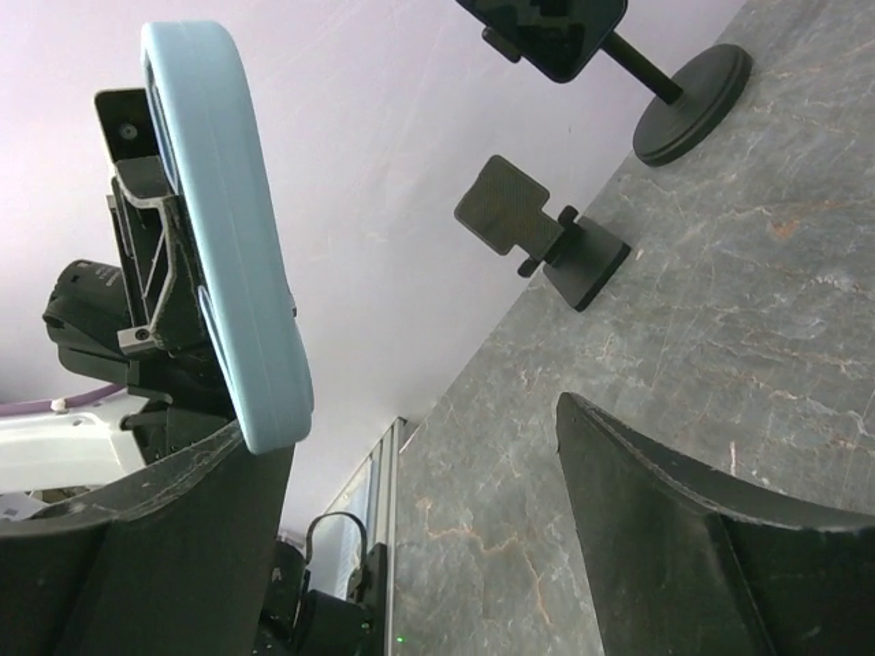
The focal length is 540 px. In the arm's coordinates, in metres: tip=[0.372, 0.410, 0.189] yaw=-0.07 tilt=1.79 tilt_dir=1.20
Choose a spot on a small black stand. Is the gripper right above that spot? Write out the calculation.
Small black stand: at (502, 208)
Spot straight below the gripper: (808, 628)
Error right in the image ≈ 0.004 m
Error up in the image ≈ 0.341 m
Image right, in the arm's axes = (cos(yaw), sin(yaw)) = (cos(-0.07), sin(-0.07)) = (0.998, -0.070)
Image up, in the arm's axes = (-sin(yaw), cos(yaw)) = (0.070, 0.998)
Move = error right · image right + error up · image up = 0.004 · (0.998, -0.070) + 0.341 · (0.070, 0.998) = (0.028, 0.340) m
Target = tip + move = (0.372, 0.410) + (0.028, 0.340) = (0.400, 0.750) m
Distance to move = √(0.028² + 0.340²) = 0.341 m
Lined up (within 0.02 m)? 0.341 ≥ 0.02, so no
